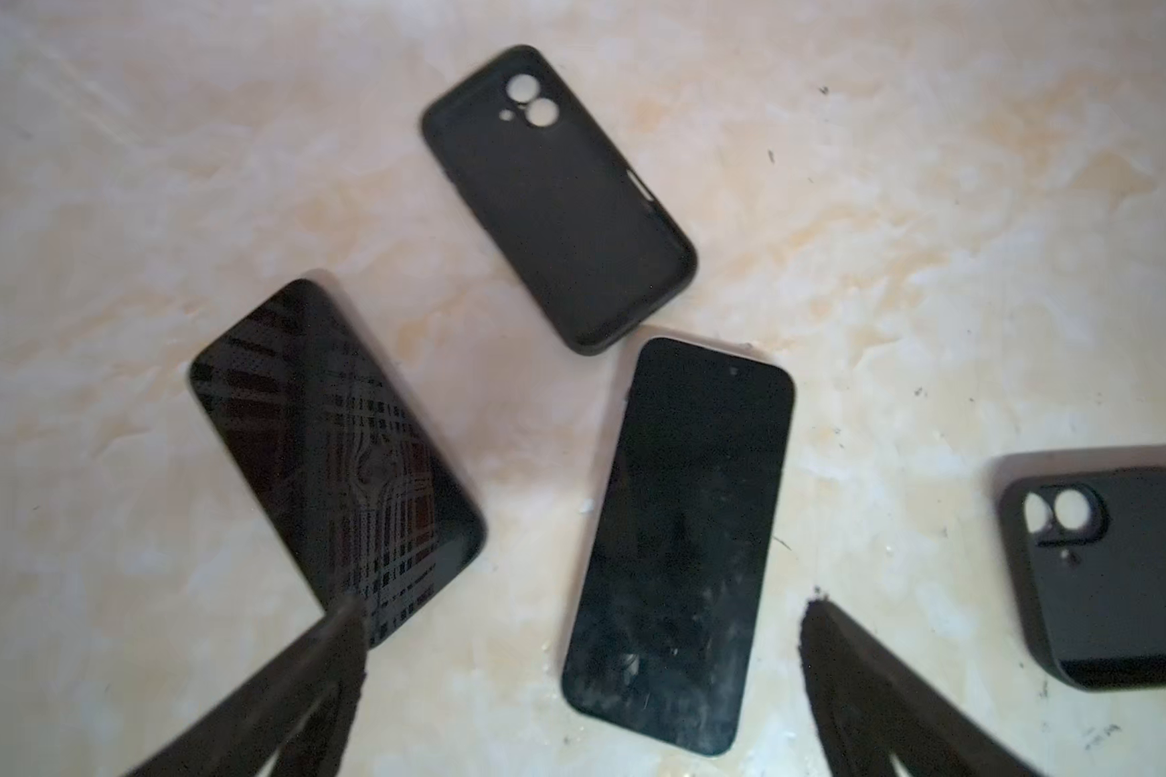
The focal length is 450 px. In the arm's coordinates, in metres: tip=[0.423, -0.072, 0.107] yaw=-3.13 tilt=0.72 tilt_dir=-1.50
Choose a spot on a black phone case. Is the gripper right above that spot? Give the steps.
Black phone case: at (1116, 585)
Spot straight below the gripper: (590, 563)
Gap right in the picture: about 0.214 m
Gap up in the picture: about -0.009 m
Picture right, in the arm's axes = (cos(yaw), sin(yaw)) = (cos(-3.13), sin(-3.13)) = (-1.000, -0.012)
Picture up, in the arm's axes = (-sin(yaw), cos(yaw)) = (0.012, -1.000)
Move = gap right * picture right + gap up * picture up = 0.214 * (-1.000, -0.012) + (-0.009) * (0.012, -1.000) = (-0.214, 0.006) m
Goal = tip + move = (0.423, -0.072) + (-0.214, 0.006) = (0.209, -0.066) m
Distance to move = sqrt((-0.214)^2 + 0.006^2) = 0.214 m
Lined up (within 0.02 m)? 0.214 >= 0.02, so no
